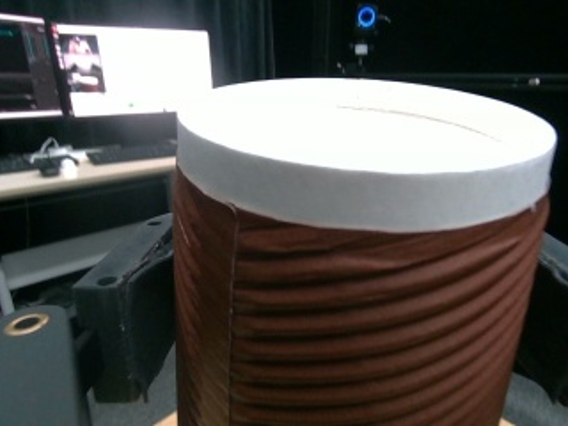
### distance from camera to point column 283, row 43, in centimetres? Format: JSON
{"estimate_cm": 200.2}

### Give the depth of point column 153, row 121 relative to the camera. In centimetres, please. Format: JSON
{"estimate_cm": 192.6}

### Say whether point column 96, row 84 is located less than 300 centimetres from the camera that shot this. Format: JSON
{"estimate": true}

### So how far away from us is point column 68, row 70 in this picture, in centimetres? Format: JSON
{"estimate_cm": 150.9}

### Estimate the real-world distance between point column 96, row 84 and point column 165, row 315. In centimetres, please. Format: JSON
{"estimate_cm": 175.6}

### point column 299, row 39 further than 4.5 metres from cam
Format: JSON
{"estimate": false}

